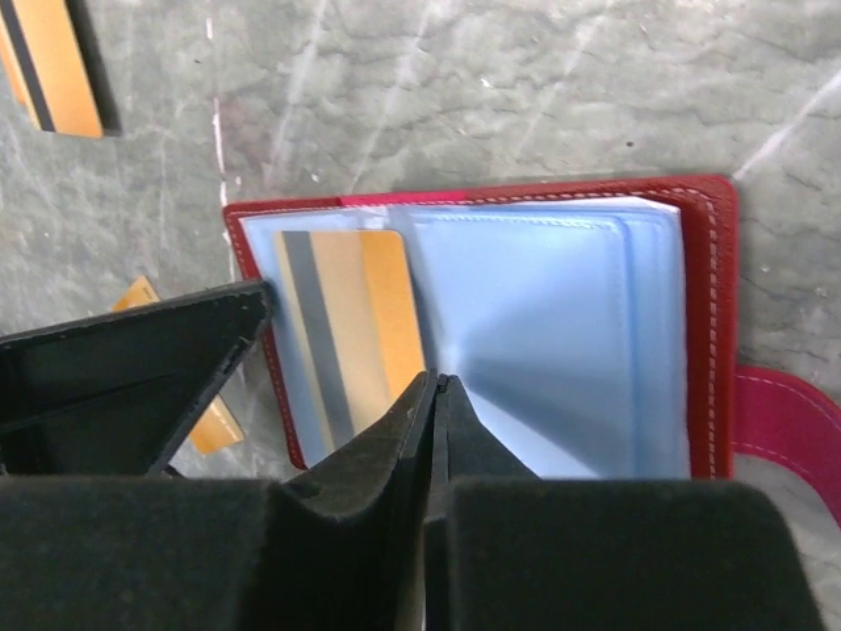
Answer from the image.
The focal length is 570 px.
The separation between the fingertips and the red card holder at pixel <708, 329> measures 6.8 centimetres.
